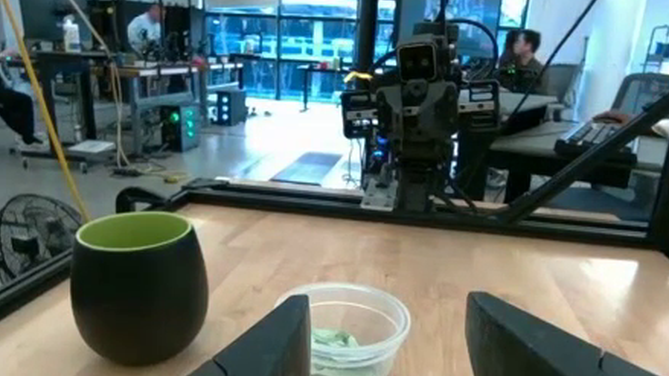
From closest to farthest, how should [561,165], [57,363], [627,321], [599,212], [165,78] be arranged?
[57,363]
[627,321]
[599,212]
[561,165]
[165,78]

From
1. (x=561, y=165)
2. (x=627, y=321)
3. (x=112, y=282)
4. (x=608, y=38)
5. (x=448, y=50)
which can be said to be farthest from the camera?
(x=608, y=38)

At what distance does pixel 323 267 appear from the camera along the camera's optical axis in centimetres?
59.9

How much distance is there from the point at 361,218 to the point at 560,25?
4.708 metres

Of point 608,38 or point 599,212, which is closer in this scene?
point 599,212

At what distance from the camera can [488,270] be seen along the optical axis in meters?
0.619

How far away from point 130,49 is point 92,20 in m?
0.392

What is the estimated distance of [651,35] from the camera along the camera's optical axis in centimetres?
411.1

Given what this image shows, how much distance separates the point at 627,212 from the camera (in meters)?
0.929

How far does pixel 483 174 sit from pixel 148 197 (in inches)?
31.73

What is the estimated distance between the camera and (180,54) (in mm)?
5109

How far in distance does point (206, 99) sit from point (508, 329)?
18.398 feet

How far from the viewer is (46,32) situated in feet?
14.549

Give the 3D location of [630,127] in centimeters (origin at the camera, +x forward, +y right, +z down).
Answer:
(70.6, 42.4, -8.7)

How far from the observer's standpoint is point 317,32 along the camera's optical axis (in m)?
5.183

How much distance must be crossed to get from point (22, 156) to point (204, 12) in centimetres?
227.1

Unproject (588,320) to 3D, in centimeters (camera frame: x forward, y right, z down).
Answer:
(50.0, 26.5, 13.8)

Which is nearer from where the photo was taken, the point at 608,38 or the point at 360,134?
the point at 360,134

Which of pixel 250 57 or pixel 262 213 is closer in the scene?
pixel 262 213

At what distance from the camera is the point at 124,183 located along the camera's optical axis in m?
4.142

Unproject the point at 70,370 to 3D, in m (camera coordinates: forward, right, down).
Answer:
(0.373, -0.205, 0.142)

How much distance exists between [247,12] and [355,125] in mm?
5040

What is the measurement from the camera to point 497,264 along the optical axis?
2.092 ft
